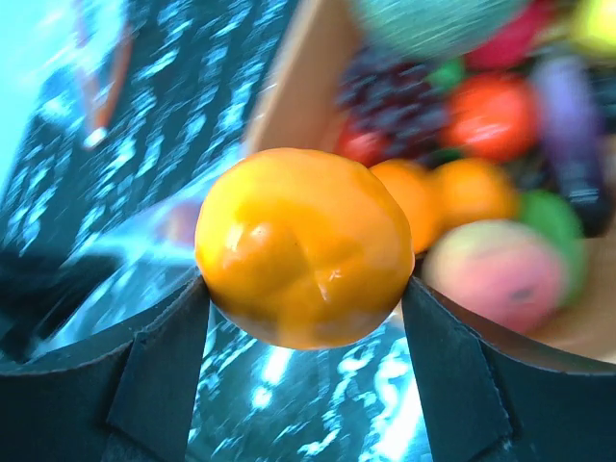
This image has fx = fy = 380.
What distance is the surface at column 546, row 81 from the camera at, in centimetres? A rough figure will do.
~31 centimetres.
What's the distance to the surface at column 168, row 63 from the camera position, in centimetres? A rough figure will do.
~54 centimetres.
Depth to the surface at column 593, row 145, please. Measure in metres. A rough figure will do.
~0.29 metres.
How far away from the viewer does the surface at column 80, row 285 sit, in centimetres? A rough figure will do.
~30 centimetres.
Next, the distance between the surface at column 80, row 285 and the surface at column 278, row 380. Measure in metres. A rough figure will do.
~0.23 metres.
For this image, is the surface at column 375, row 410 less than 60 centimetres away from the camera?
Yes.
